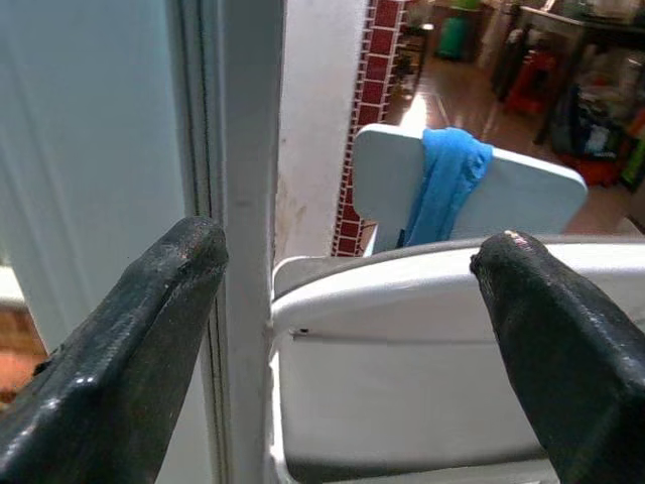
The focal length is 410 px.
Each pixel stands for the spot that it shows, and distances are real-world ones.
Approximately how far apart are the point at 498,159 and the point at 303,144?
1.503ft

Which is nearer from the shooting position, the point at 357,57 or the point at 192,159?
the point at 192,159

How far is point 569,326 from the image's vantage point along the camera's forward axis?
0.068 meters

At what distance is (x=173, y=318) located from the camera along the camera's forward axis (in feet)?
0.232

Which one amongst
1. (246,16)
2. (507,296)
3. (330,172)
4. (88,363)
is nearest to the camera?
(88,363)

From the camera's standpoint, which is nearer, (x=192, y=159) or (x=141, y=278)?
(x=141, y=278)

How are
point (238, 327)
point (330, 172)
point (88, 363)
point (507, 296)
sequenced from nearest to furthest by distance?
point (88, 363)
point (507, 296)
point (238, 327)
point (330, 172)

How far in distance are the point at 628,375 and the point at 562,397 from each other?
1.4 centimetres

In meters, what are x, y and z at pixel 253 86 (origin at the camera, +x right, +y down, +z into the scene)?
(-0.026, -0.057, 0.155)

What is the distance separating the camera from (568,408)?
0.068m

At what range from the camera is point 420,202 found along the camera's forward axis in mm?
728

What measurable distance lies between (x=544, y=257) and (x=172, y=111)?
0.137m

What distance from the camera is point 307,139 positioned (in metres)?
0.940

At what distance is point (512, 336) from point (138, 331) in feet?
0.239

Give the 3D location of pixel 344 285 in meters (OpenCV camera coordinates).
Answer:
(0.013, 0.029, 0.236)

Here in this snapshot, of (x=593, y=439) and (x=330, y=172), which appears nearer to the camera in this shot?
(x=593, y=439)

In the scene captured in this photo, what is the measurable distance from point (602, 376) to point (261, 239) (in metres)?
0.154

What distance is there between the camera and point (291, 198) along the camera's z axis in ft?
3.367

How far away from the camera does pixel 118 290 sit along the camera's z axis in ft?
0.226

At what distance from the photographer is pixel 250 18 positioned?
14.1 centimetres

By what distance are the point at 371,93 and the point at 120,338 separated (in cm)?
86.8

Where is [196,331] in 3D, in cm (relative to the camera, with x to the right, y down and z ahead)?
(-2.6, 1.9, 8.3)

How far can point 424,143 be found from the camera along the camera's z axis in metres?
0.666
